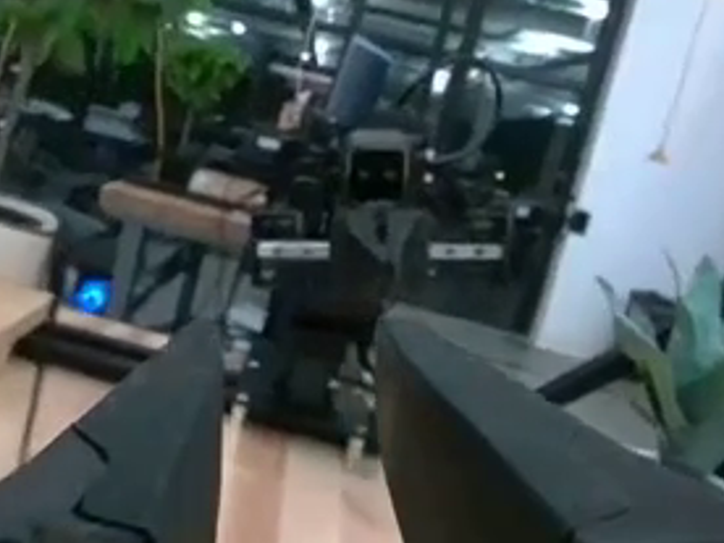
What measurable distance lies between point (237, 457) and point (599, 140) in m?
3.92

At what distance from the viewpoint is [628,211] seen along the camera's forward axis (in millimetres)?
4374

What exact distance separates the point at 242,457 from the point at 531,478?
65.4 centimetres

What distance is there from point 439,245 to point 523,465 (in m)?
0.56

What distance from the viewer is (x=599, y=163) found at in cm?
434.7

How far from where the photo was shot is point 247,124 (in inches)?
109.60

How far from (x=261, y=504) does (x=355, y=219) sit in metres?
0.22

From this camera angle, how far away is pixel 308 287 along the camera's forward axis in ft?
2.05

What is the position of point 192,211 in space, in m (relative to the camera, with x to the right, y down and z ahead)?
(-0.454, -0.161, 2.231)

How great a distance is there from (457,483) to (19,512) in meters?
0.04

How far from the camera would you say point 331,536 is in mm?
610

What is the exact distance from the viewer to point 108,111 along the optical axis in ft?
11.19

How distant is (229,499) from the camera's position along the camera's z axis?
0.62m

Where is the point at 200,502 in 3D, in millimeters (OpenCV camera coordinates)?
(-15, 22, 80)

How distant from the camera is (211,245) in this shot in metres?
2.31

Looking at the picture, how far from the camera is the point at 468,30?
14.187ft

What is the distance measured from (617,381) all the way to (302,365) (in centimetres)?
27.5

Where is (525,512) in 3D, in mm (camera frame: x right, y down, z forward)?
(12, 18, 69)
